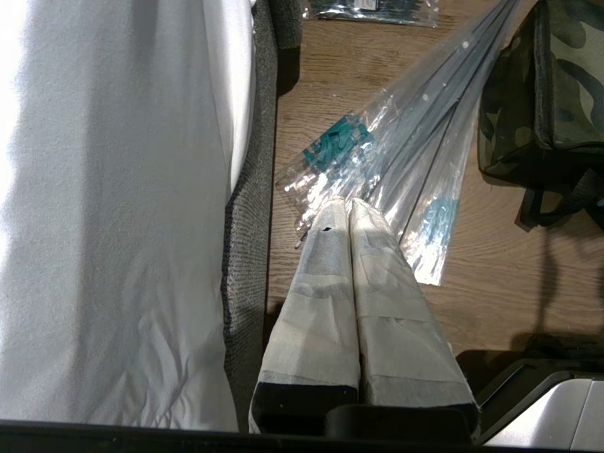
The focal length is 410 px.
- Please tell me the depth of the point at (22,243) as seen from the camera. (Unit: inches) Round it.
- 4 in
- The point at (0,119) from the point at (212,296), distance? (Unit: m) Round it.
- 0.17 m
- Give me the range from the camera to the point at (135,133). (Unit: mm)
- 153 mm
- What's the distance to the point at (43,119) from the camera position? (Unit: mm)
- 111 mm
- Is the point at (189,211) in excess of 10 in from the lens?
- No
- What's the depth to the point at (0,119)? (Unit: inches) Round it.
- 4 in
